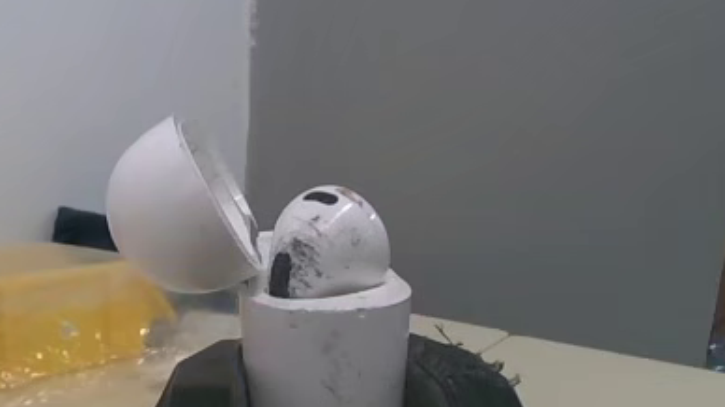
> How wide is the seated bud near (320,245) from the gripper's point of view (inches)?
0.5 in
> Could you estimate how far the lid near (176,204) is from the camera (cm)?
8.0 cm
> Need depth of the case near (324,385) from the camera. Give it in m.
0.081 m
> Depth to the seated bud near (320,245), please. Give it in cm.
8.2 cm
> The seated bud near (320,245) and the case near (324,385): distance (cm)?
1.6 cm
